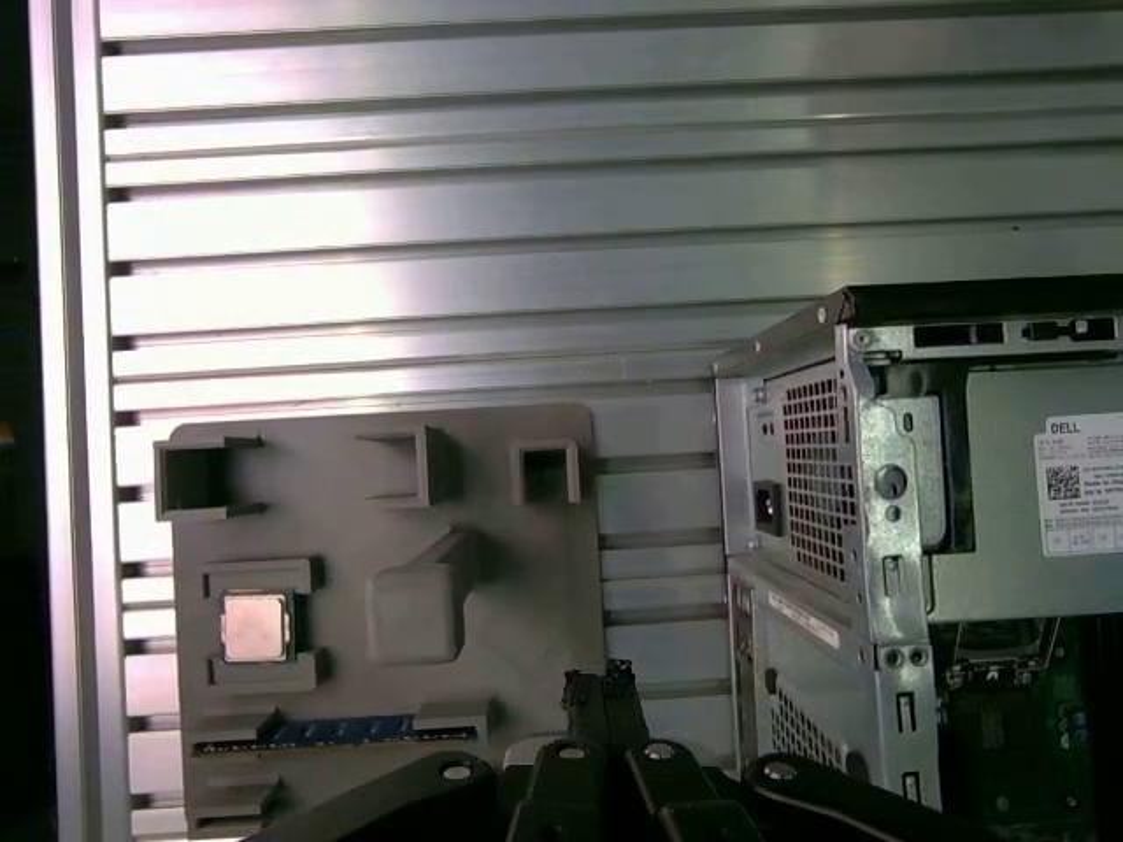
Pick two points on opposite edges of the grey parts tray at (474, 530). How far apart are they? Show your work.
Real size ≈ 21.8 cm
Edge pixels: (177, 632), (601, 603)
Size in the image = sqrt((601 - 177)^2 + (632 - 603)^2) = 425 px
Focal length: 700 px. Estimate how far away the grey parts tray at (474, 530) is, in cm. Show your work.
Depth = focal length * real size / size in the image = 700 * 21.8 / 425 = 35.9 cm
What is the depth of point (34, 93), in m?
0.370
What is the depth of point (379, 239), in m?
0.369
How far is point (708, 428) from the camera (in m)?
0.368
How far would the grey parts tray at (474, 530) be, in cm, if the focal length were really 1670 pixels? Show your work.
Depth = focal length * real size / size in the image = 1670 * 21.8 / 425 = 85.7 cm
